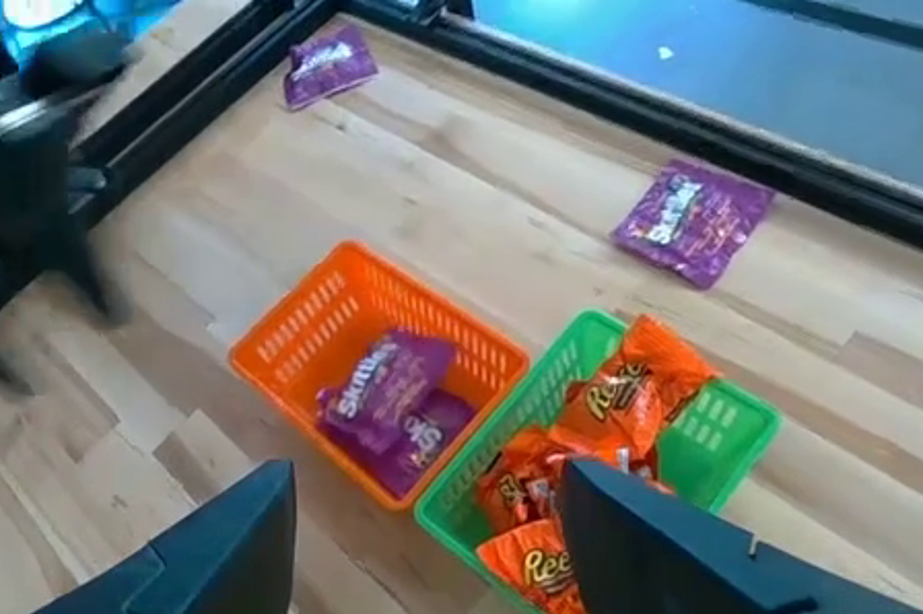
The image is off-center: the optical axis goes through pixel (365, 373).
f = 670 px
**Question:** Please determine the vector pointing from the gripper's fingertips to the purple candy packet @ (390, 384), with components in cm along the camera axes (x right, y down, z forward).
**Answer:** (-0.5, -1.3, 29.8)

